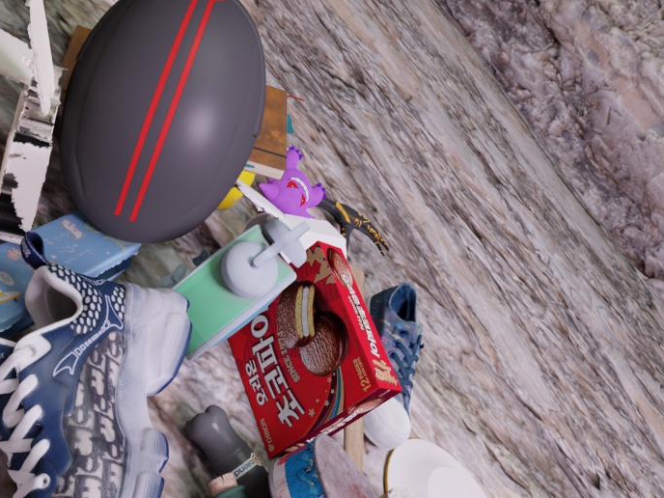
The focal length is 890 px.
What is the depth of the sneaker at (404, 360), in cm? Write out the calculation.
Edge pixels: (399, 283), (391, 449)
Actual span across the view ≈ 18.8 cm
Span in the image = √((399 - 391)² + (449 - 283)²) = 166 px
Depth = focal length × actual span / span in the image = 890 × 18.8 / 166 = 100.8 cm
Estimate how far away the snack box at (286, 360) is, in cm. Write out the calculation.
Edge pixels: (309, 246), (375, 407)
Actual span across the view ≈ 15.9 cm
Span in the image = √((375 - 309)² + (407 - 246)²) = 174 px
Depth = focal length × actual span / span in the image = 890 × 15.9 / 174 = 81.3 cm
